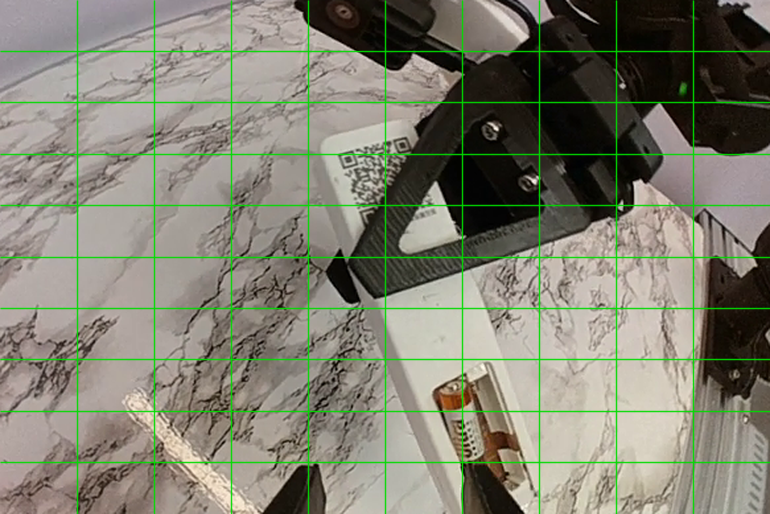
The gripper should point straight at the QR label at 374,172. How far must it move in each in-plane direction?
left: 6 mm, up: 53 mm
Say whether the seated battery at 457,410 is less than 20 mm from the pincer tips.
no
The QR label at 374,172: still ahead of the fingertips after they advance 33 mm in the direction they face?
yes
